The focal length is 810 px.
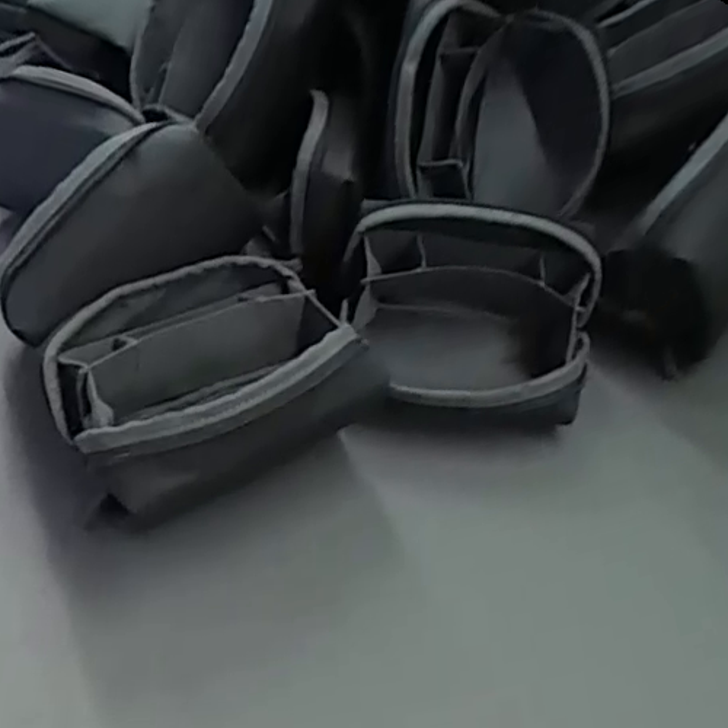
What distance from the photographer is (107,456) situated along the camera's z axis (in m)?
0.387

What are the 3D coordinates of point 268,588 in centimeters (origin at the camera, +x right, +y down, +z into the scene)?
(-6.1, 14.3, 51.4)

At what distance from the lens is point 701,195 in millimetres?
516

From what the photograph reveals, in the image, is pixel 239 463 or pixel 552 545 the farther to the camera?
pixel 552 545

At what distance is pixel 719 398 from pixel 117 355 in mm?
423

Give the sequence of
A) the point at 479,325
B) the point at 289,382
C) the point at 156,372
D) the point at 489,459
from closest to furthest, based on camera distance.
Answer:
the point at 289,382 < the point at 156,372 < the point at 489,459 < the point at 479,325

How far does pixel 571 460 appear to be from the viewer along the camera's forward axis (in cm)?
52.4

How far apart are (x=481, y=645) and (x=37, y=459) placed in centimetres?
30.7

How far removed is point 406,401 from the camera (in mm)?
491

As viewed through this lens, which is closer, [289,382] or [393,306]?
[289,382]

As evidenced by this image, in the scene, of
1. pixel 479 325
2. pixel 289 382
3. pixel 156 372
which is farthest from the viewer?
pixel 479 325

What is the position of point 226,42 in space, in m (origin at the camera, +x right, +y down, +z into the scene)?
(-0.101, -0.236, 0.600)

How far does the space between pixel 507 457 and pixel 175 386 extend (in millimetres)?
214

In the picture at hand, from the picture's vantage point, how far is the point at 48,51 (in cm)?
73.3

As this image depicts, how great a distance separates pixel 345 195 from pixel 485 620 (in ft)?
0.976

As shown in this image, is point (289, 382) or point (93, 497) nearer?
point (289, 382)

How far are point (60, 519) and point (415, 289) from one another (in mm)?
266

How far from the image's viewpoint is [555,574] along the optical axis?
0.531 m

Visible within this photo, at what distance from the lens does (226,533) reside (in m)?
0.505

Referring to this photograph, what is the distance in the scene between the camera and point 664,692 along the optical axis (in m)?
0.515

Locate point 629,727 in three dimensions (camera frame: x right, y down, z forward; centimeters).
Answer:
(16.8, 23.0, 51.2)

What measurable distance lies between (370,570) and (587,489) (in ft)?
0.492

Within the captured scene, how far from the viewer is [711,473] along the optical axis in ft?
1.713
